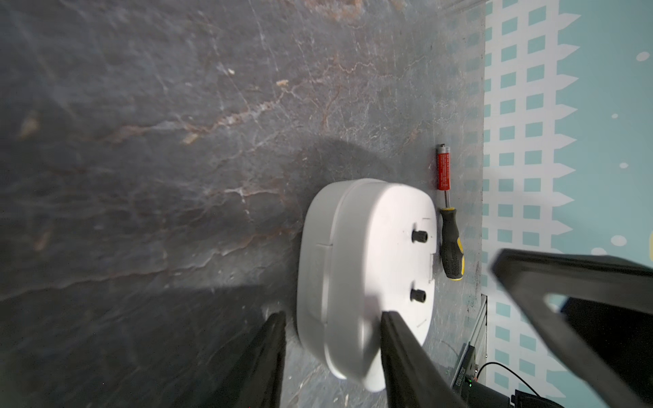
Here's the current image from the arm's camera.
Which way must you shift to be aligned with the screwdriver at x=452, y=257: left or right?
Right
Along the approach direction, how far must the gripper still advance to reach the screwdriver? Roughly is fine.
About 16 cm
